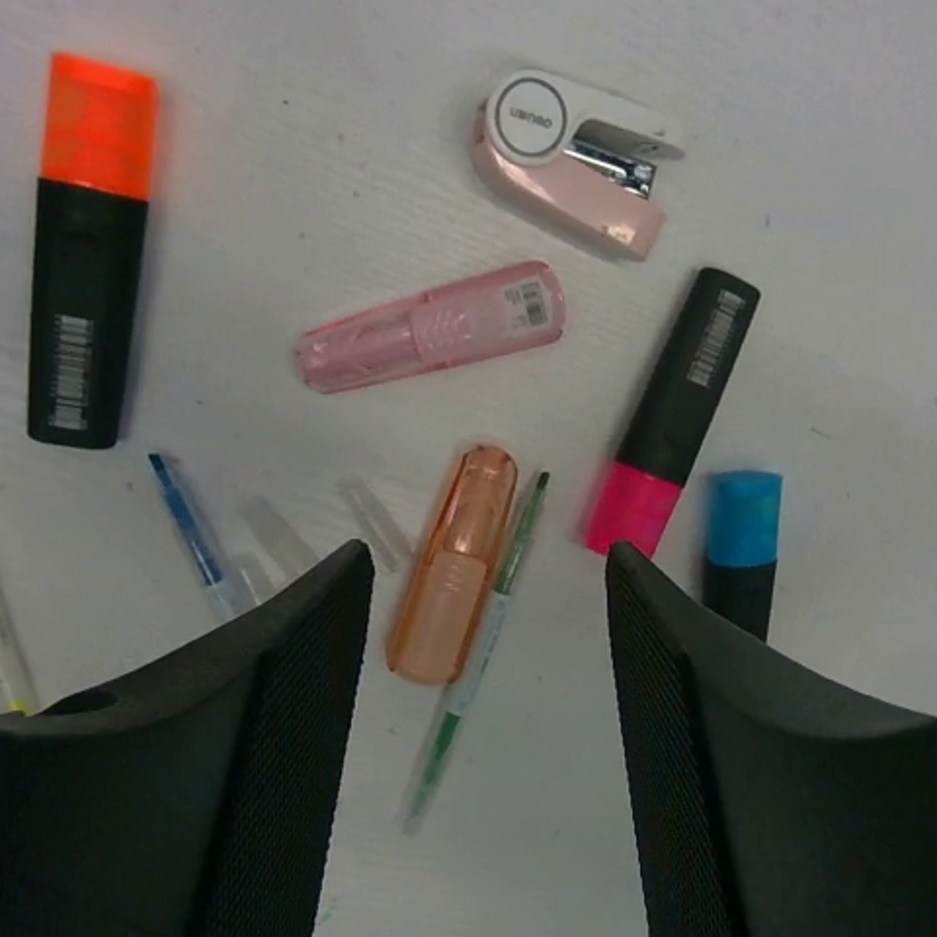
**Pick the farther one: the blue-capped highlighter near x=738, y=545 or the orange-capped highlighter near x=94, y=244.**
That would be the blue-capped highlighter.

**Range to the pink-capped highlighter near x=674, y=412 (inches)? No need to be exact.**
That's 10in.

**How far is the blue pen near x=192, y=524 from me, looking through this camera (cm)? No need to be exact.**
That's 24cm.

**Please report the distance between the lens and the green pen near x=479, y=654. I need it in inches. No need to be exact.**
Approximately 11in.

